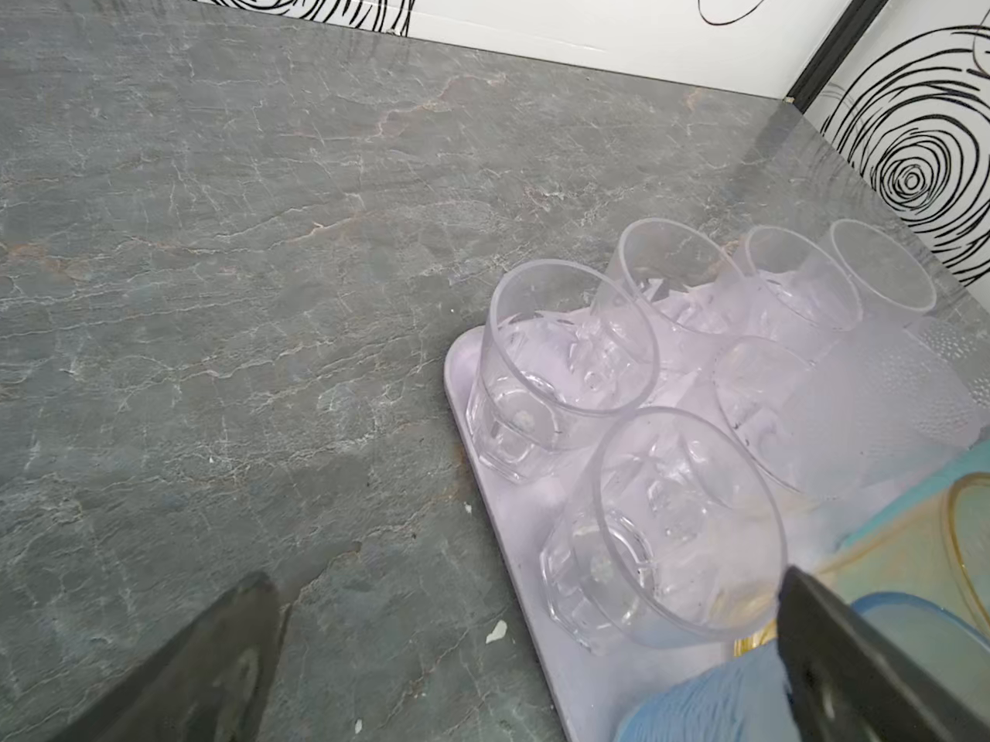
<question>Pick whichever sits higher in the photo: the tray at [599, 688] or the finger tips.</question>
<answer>In the photo, the finger tips appear higher than the tray at [599, 688].</answer>
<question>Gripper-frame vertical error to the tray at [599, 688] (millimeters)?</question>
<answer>The gripper should go 166mm down.</answer>
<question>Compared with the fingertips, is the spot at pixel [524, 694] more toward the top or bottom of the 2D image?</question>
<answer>The spot at pixel [524, 694] is nearer the bottom of the 2D image than the fingertips.</answer>
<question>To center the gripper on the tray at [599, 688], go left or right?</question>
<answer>Right, judging by the image.</answer>
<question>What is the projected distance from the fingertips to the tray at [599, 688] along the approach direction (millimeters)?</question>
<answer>The tray at [599, 688] is 75mm ahead.</answer>
